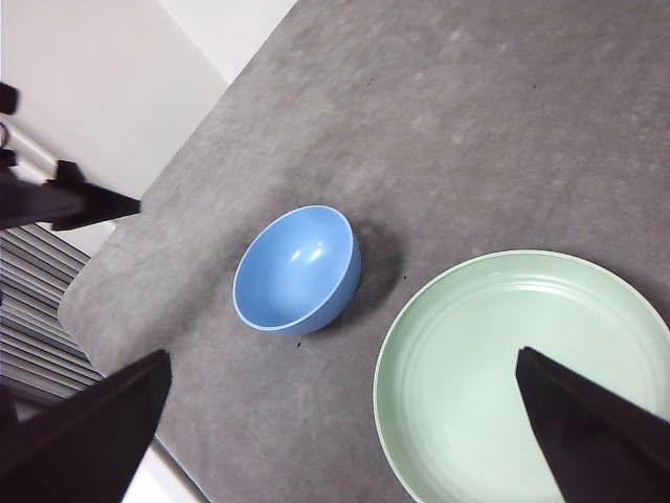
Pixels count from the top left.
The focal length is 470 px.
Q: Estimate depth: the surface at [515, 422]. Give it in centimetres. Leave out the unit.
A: 32.1
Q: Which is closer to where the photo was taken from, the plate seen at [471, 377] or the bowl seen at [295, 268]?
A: plate
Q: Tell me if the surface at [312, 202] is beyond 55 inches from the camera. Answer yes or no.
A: no
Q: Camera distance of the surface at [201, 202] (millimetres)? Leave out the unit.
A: 694
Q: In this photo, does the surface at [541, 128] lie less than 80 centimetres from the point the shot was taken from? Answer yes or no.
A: yes
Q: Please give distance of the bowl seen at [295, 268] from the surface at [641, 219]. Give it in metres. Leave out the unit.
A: 0.314
